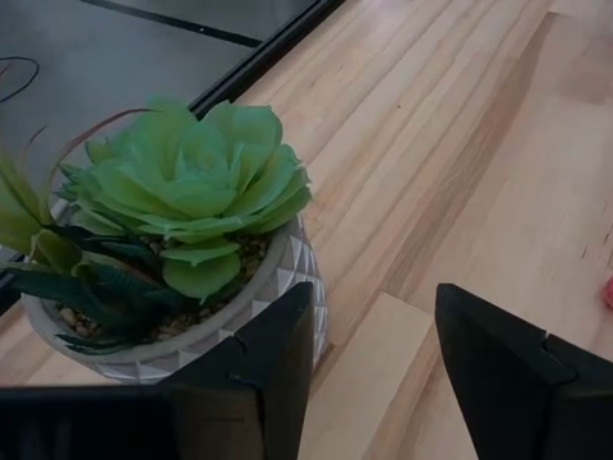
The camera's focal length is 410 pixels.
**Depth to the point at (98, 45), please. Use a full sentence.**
From where the picture was taken, the point at (98, 45) is about 2.564 metres away.

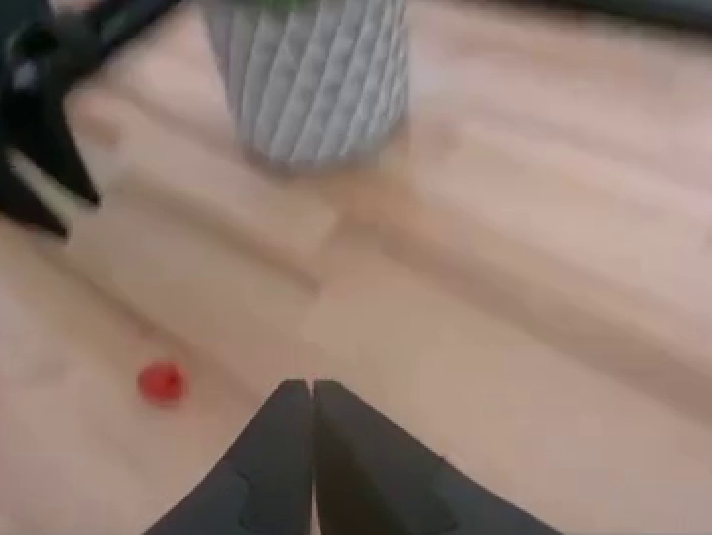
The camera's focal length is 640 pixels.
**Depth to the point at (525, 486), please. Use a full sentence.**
From where the picture was taken, the point at (525, 486) is about 0.311 metres away.

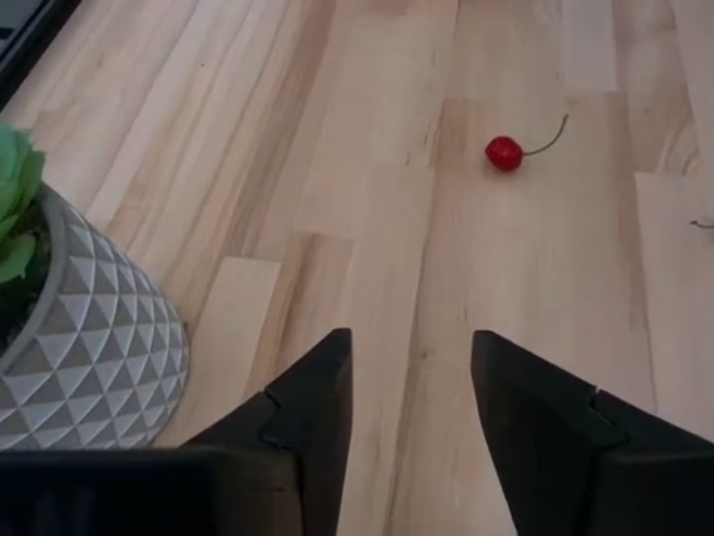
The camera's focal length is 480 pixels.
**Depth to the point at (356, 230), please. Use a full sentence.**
From where the picture was taken, the point at (356, 230) is about 0.334 metres away.

